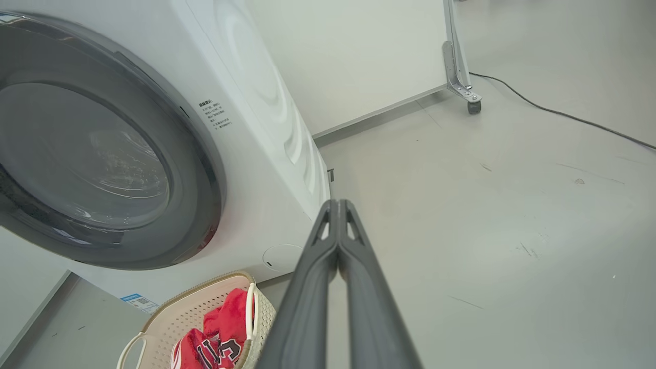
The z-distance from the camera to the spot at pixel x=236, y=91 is 16.3 in.
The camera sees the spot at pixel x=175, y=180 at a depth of 17.0 in.
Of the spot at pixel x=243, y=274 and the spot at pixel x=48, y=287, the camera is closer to the spot at pixel x=243, y=274.
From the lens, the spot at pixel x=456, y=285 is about 20.3 in away.
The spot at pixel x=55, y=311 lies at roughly 44.4 in from the camera.
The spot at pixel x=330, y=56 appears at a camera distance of 36.9 in.
